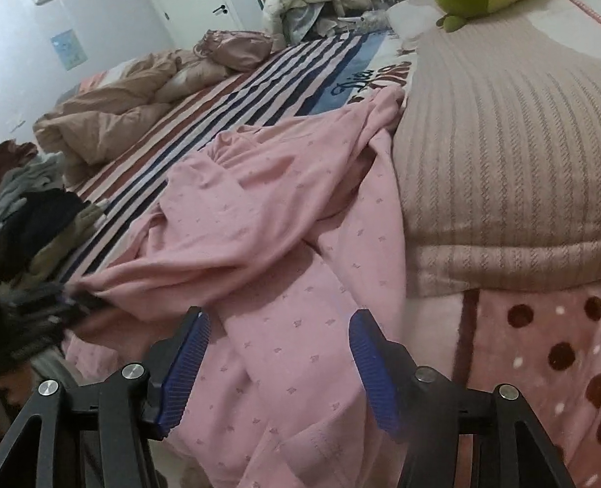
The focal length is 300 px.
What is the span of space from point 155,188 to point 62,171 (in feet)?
0.741

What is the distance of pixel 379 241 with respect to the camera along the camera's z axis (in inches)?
7.85

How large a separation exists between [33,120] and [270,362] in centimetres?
283.8

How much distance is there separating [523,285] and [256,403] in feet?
0.615

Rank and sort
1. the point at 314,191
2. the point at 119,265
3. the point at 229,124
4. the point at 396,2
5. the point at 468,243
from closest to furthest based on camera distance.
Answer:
the point at 468,243 → the point at 119,265 → the point at 314,191 → the point at 229,124 → the point at 396,2

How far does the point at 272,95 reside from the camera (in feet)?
2.231

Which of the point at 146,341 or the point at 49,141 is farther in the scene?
the point at 49,141

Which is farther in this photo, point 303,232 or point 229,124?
point 229,124

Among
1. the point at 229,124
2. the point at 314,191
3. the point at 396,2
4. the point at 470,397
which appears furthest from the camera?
the point at 396,2

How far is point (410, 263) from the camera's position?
19.4 centimetres

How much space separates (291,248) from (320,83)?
54.9cm

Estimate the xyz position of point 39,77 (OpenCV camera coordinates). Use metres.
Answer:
(-2.224, -1.445, 1.555)

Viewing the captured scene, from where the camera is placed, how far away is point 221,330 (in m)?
0.219

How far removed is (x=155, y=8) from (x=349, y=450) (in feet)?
13.643

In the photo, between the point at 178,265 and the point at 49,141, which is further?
the point at 49,141

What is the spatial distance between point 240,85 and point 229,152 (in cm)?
59.2

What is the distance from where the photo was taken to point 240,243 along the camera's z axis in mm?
215

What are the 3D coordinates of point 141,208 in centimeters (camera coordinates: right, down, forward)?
(-27.4, -6.1, 46.7)

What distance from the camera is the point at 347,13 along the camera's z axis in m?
1.489

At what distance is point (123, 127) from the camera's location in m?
0.797

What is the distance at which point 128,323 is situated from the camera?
21.7 centimetres

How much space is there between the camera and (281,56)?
1.055 metres

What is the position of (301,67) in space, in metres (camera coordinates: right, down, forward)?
(0.012, -0.532, 0.806)
